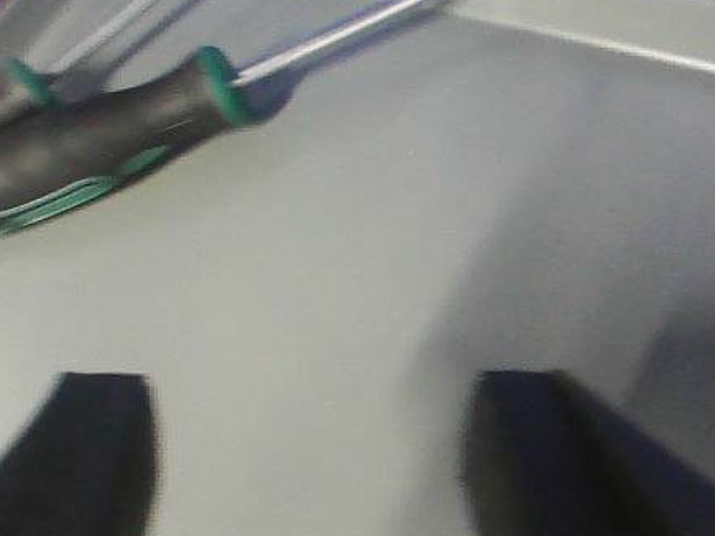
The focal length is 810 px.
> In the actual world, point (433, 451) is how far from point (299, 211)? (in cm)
8.1 centimetres
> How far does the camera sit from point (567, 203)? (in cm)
21.7 centimetres
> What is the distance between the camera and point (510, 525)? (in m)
0.095 metres
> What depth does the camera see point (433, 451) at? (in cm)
20.0 centimetres
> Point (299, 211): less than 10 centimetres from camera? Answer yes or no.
no
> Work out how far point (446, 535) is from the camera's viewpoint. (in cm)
19.1 centimetres
